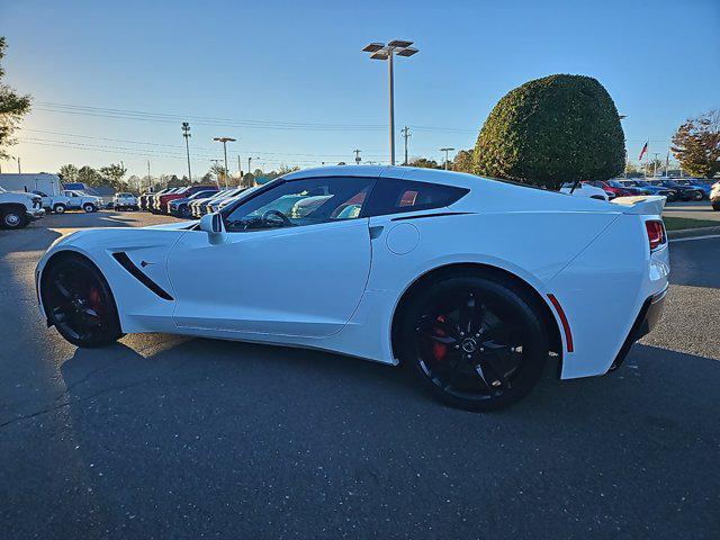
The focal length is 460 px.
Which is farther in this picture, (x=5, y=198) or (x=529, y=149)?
(x=5, y=198)

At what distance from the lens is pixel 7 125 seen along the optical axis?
24.8 m

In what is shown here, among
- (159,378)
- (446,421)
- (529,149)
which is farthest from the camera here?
(529,149)

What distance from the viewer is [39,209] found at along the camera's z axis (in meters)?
17.0

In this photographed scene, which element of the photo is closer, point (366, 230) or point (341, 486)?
point (341, 486)

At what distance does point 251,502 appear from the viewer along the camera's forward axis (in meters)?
1.86

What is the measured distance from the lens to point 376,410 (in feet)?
8.52

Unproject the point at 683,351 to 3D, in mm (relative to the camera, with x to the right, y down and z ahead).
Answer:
(2430, 613, 3420)

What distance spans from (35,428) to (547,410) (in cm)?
280

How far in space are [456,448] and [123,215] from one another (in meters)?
27.2

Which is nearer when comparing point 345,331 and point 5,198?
point 345,331

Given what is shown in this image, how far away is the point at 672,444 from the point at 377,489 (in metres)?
1.48

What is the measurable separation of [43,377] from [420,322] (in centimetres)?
256

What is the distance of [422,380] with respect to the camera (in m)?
2.64

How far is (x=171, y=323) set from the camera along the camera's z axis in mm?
3273

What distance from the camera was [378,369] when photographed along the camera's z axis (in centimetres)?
316

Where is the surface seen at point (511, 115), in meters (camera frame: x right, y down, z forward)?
(3.00, -3.07, 9.04)

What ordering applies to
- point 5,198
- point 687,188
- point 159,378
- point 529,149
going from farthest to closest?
point 687,188
point 5,198
point 529,149
point 159,378

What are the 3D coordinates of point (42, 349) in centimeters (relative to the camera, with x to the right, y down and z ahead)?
(-252, 63, 362)

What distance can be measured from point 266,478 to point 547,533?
1.16 m

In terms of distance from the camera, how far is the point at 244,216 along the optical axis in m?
3.12

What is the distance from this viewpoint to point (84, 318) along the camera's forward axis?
3.51m

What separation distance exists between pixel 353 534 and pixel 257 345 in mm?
2059
